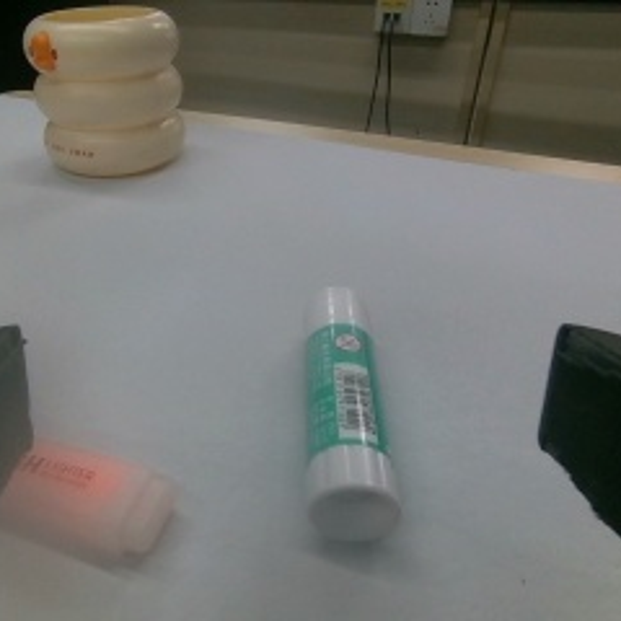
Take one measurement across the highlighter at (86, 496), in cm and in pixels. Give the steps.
Actual span ≈ 2.8 cm
Opposite edges: (69, 550), (101, 454)
Apparent span = √((101 − 69)² + (550 − 454)²) = 101 px
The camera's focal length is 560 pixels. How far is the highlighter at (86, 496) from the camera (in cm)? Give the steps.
Depth = focal length × actual span ÷ apparent span = 560 × 2.8 ÷ 101 = 15.5 cm
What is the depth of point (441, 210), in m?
0.337
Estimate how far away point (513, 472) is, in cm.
17.7
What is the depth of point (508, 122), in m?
1.387
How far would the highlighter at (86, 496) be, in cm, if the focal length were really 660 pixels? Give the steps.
Depth = focal length × actual span ÷ apparent span = 660 × 2.8 ÷ 101 = 18.3 cm
